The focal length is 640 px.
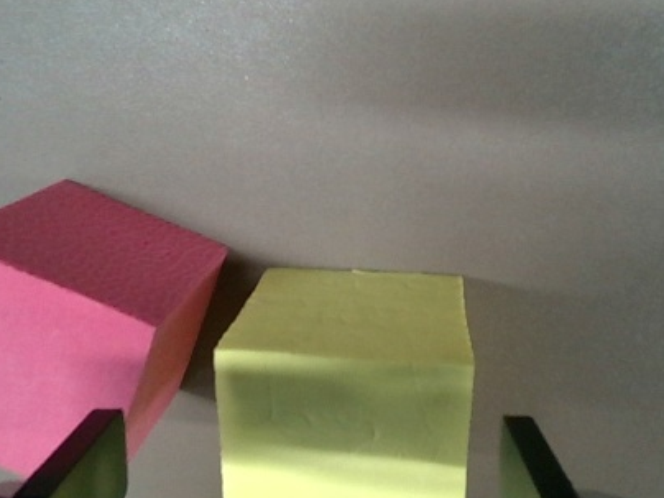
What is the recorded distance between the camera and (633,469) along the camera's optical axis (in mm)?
221

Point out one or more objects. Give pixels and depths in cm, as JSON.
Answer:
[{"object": "crimson cube", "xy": [53, 318], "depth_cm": 16.2}, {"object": "yellow block", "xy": [345, 416], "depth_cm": 16.0}]

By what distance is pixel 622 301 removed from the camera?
202mm

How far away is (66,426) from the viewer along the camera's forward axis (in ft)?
0.562

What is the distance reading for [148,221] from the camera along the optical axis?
0.207 m

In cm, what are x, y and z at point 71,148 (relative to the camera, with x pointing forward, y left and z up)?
(20.9, 8.5, 3.3)

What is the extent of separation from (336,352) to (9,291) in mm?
82

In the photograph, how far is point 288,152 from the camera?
0.200 m

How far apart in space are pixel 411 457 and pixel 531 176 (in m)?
0.090

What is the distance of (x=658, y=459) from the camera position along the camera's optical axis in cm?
21.8

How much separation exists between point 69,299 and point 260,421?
56 millimetres

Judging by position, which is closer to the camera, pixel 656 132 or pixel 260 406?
pixel 260 406

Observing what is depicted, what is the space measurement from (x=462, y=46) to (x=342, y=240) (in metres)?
0.071

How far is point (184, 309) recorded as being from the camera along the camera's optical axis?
182 millimetres

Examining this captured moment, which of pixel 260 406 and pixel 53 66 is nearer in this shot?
pixel 260 406

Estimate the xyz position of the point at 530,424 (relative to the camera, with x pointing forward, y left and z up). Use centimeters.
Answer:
(14.5, -4.5, -4.0)

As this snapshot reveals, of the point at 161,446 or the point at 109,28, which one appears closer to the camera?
the point at 109,28

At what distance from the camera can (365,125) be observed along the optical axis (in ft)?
0.636
